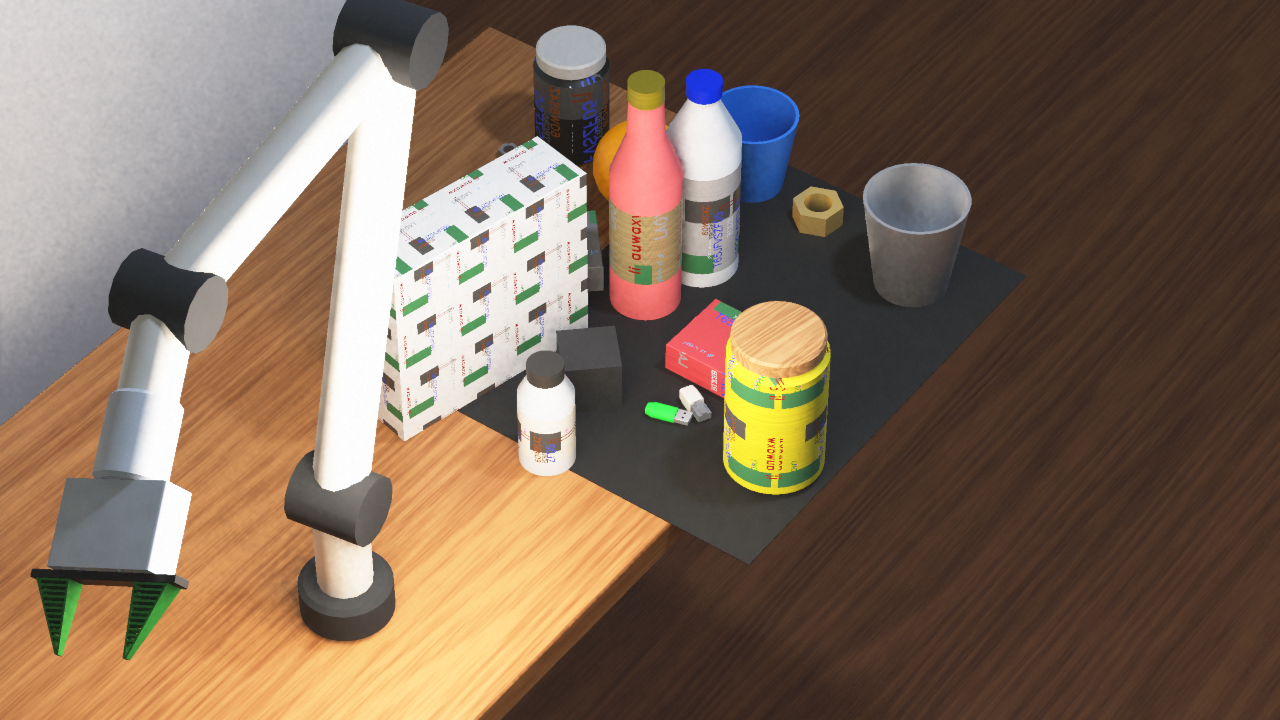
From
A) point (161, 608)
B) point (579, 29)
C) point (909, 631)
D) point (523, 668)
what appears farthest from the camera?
point (909, 631)

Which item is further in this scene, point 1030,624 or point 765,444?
point 1030,624

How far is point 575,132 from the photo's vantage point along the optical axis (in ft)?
9.626

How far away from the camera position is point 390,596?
2564 millimetres

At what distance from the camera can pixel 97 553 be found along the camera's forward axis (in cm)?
222.7

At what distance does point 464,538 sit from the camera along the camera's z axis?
8.677 feet

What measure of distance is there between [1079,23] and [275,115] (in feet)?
4.688

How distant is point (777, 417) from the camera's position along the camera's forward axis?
2611 mm

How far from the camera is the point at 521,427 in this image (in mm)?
2670

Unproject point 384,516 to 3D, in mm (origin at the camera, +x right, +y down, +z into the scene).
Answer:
(-190, 116, 2519)

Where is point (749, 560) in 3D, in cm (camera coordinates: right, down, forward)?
(8.5, 15.6, 262.7)

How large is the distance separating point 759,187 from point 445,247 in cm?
39.0

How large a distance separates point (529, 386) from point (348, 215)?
311mm

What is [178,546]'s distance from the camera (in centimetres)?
223.3

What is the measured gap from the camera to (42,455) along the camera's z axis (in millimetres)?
2709

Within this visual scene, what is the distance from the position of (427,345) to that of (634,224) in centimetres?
20.7

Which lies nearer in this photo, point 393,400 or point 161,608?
point 161,608
